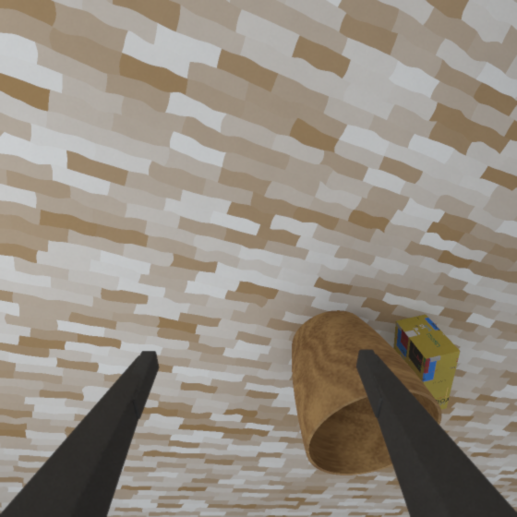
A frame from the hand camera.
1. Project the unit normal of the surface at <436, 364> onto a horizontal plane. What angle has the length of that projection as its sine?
0°
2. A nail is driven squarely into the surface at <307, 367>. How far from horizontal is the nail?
7°
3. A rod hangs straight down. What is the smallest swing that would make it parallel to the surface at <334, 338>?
9°
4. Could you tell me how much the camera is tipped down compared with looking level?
60°
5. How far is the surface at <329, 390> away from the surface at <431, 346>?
106 mm
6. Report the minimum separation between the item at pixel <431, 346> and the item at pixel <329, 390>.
18 mm
